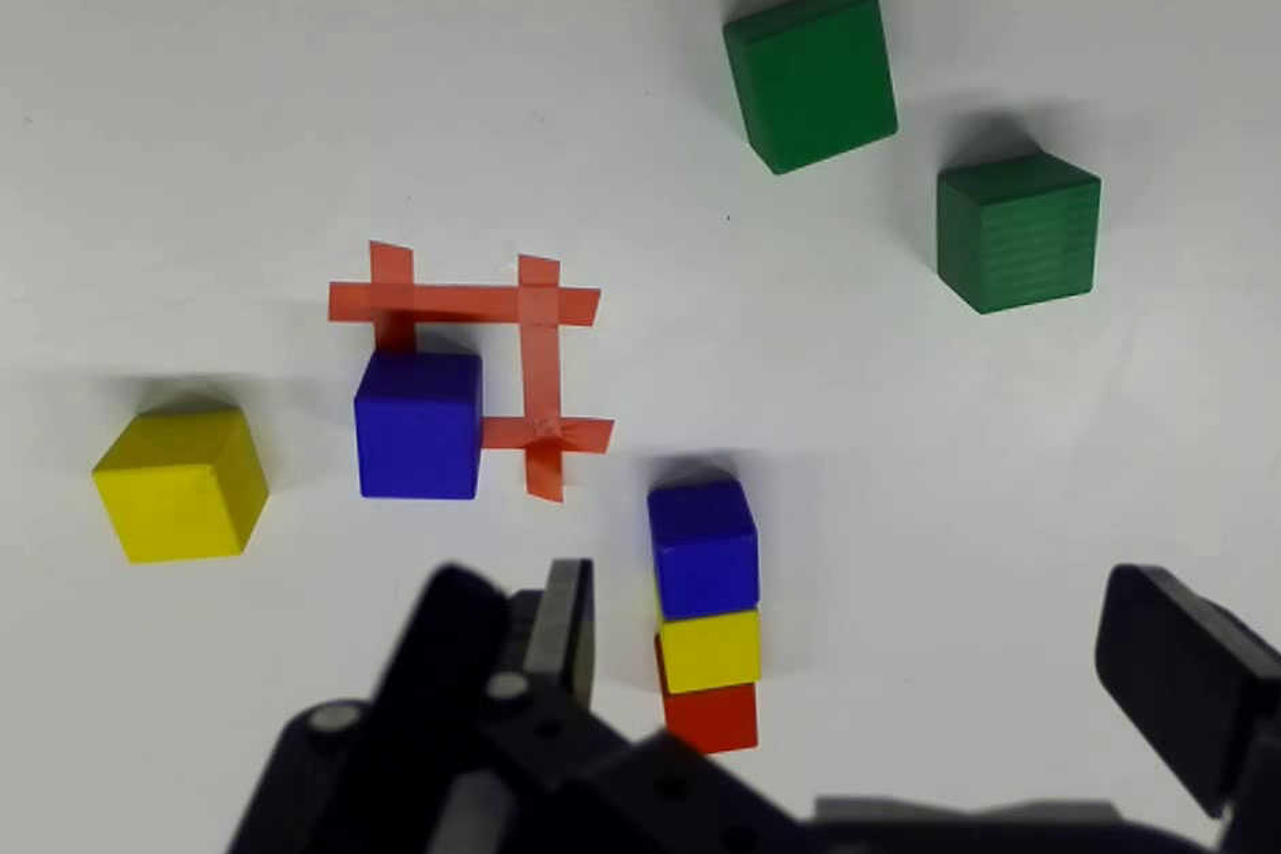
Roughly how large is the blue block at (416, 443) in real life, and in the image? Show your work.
Actual size ≈ 6.6 cm
Edge pixels: (415, 498), (419, 352)
Size in the image = √((419 − 415)² + (498 − 352)²) = 146 px
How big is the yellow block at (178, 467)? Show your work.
Actual size ≈ 6.6 cm
Edge pixels: (174, 414), (187, 559)
Size in the image = √((187 − 174)² + (559 − 414)²) = 146 px
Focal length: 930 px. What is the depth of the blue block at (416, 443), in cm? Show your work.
Distance from the camera = focal length × actual size ÷ size in the image = 930 × 6.6 ÷ 146 = 42.0 cm
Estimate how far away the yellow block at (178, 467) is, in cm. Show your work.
Distance from the camera = focal length × actual size ÷ size in the image = 930 × 6.6 ÷ 146 = 42.0 cm
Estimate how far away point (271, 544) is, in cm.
47.4
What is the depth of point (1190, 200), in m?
0.433
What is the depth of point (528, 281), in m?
0.417
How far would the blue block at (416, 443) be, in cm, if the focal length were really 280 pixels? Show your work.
Distance from the camera = focal length × actual size ÷ size in the image = 280 × 6.6 ÷ 146 = 12.7 cm
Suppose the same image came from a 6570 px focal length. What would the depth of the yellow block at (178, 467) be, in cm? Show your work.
Distance from the camera = focal length × actual size ÷ size in the image = 6570 × 6.6 ÷ 146 = 297.0 cm
